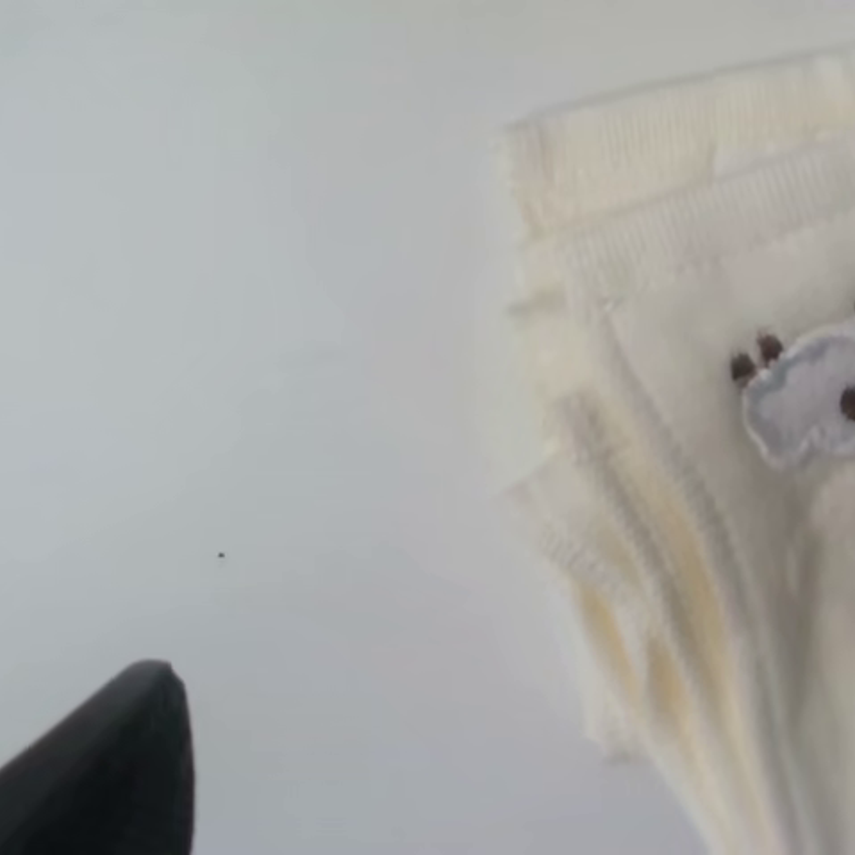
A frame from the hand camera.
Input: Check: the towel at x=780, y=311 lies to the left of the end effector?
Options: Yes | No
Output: No
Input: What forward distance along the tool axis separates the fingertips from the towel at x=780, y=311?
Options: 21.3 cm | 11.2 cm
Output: 11.2 cm
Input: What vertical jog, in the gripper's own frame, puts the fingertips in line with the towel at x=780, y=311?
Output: 1.2 cm up
